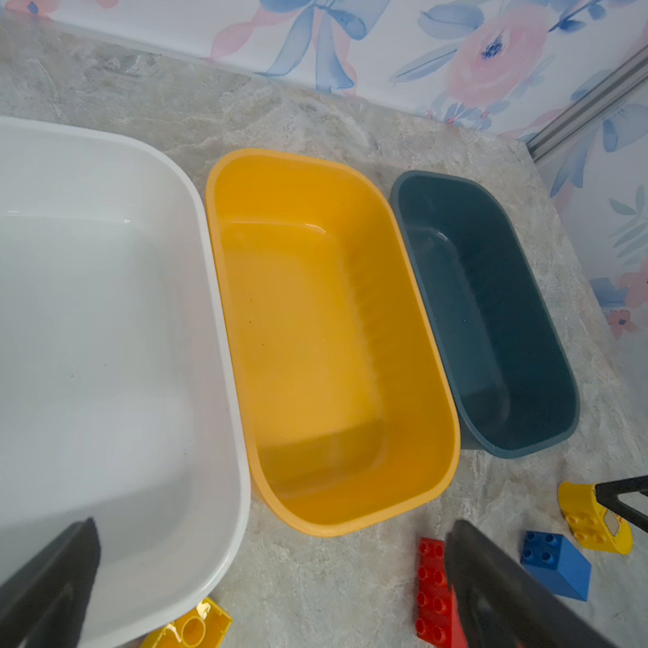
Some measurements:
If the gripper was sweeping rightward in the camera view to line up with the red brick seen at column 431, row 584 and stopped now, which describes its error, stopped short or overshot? stopped short
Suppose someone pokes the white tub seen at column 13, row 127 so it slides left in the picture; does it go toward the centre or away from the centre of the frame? away from the centre
